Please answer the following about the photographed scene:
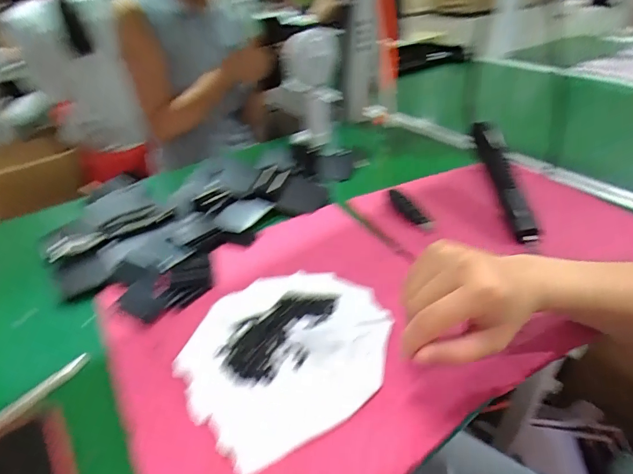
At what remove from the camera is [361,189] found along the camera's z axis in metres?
0.656

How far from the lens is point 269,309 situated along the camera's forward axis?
39.4 centimetres

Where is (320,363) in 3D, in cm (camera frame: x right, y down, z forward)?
(0.3, 11.1, 34.8)

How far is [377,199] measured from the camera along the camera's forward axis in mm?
556

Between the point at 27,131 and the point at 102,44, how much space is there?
4.129ft

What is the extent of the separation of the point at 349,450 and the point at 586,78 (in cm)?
114.3

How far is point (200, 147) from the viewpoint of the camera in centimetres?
102.8

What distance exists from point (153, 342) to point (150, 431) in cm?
8.1

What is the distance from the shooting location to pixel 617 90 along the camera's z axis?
3.405ft

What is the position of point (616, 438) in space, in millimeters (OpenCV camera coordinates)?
(688, 463, 910)

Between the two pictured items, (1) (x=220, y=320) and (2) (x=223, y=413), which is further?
(1) (x=220, y=320)

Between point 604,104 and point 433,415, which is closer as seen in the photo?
point 433,415

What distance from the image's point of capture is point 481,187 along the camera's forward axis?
1.867ft

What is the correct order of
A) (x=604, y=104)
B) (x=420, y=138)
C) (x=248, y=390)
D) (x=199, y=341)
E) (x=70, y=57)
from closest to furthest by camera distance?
(x=248, y=390) < (x=199, y=341) < (x=420, y=138) < (x=604, y=104) < (x=70, y=57)

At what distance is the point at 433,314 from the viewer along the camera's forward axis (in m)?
0.268

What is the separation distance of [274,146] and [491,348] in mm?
587

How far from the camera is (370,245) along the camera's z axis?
0.483 metres

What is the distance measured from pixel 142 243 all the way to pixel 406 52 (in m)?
1.014

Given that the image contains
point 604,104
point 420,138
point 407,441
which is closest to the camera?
point 407,441

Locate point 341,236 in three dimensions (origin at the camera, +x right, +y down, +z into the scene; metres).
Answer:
(0.031, -0.001, 0.498)

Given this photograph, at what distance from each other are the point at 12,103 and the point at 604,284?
264.3 cm

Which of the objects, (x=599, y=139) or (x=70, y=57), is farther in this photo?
(x=70, y=57)

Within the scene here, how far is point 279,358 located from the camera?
35.3 centimetres
